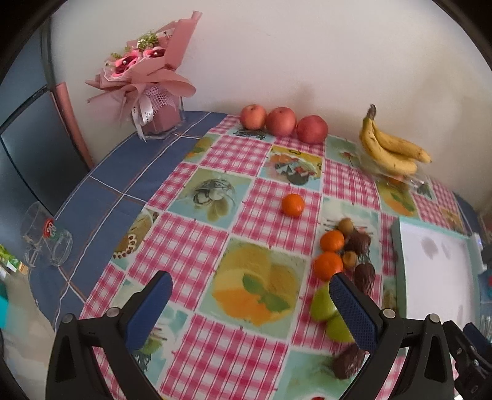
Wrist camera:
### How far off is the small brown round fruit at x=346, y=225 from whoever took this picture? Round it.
I'd estimate 26 cm.

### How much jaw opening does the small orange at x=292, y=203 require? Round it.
Approximately 3 cm.

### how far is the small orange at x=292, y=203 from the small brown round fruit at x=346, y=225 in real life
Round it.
Approximately 9 cm.

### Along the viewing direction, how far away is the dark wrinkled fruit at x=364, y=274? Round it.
It's 21 cm away.

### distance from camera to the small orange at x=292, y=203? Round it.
Somewhere near 27 cm.

